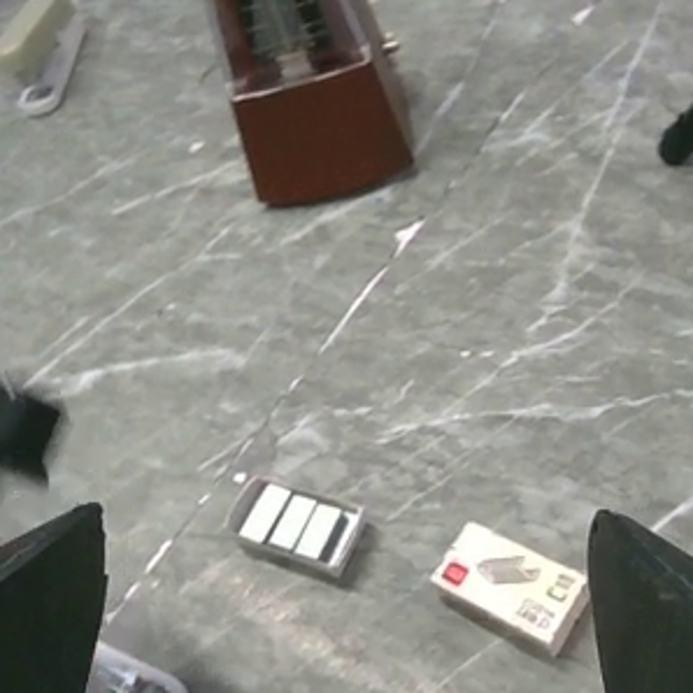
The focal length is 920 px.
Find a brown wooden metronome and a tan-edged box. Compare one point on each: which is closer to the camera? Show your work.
Brown wooden metronome: pixel (315, 82), depth ≈ 47.2 cm
Tan-edged box: pixel (494, 577), depth ≈ 35.3 cm
Comparison: 35.3 < 47.2
Closer: tan-edged box
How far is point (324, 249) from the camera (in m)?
0.50
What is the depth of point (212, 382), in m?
0.47
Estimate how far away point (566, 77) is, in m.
0.53
